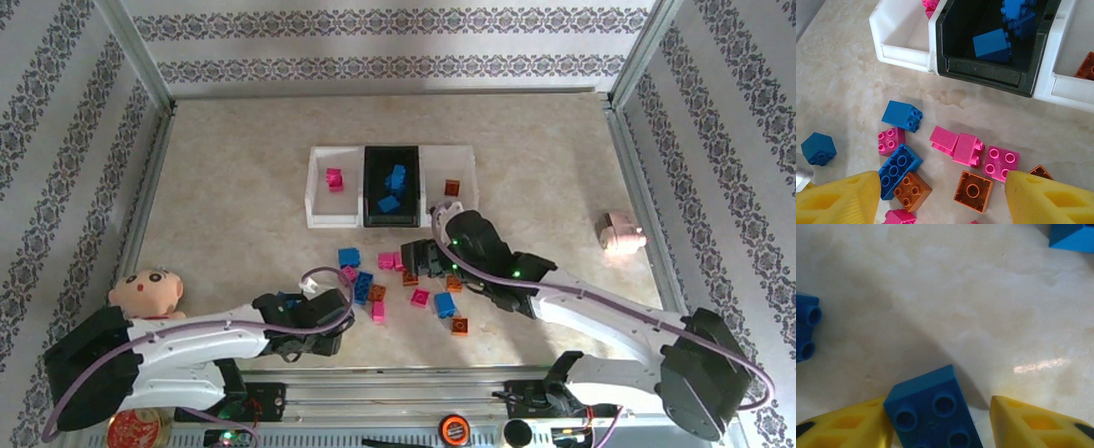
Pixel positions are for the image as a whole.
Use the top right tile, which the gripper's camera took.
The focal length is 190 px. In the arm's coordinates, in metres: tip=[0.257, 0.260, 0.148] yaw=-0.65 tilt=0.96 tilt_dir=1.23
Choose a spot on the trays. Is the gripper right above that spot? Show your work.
Trays: pixel (981, 68)
Spot straight below the gripper: (989, 190)
Gap right in the picture ≈ 0.010 m (as if seen from straight overhead; perspective puts the point's pixel left of the landing spot)
Gap up in the picture ≈ 0.128 m
Picture right, in the arm's axes = (cos(yaw), sin(yaw)) = (cos(-0.65), sin(-0.65)) = (0.796, -0.605)
Picture up, in the arm's axes = (-sin(yaw), cos(yaw)) = (0.605, 0.796)
Move = gap right · picture right + gap up · picture up = 0.010 · (0.796, -0.605) + 0.128 · (0.605, 0.796) = (0.085, 0.096) m
Target = tip + move = (0.257, 0.260) + (0.085, 0.096) = (0.342, 0.356) m
Length of the move = √(0.085² + 0.096²) = 0.128 m
Lined up (within 0.02 m)? 0.128 ≥ 0.02, so no
